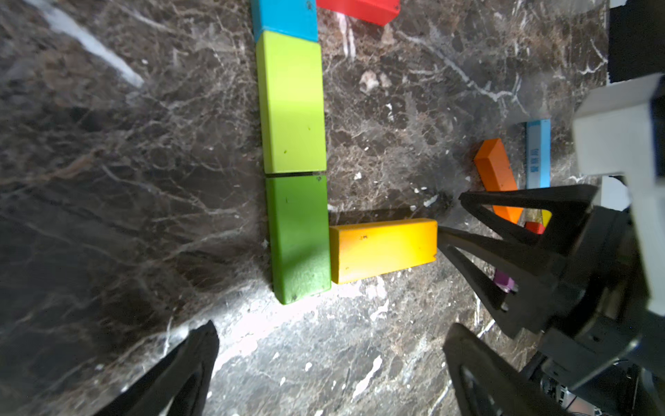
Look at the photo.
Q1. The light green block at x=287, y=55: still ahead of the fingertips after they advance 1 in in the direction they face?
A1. Yes.

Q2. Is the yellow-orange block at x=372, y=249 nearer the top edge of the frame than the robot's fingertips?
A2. Yes.

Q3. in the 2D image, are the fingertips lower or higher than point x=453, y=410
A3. Higher.

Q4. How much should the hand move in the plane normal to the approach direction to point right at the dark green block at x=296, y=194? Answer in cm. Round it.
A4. Left 2 cm and up 4 cm.

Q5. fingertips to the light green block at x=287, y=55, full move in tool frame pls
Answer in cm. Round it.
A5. Left 2 cm, up 10 cm and forward 7 cm.

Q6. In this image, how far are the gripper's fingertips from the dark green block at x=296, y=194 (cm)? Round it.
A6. 6 cm.

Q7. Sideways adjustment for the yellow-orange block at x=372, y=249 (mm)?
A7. Right 28 mm.

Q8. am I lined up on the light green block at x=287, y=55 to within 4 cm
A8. No.

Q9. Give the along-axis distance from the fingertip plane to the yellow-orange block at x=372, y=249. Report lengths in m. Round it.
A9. 0.05 m.

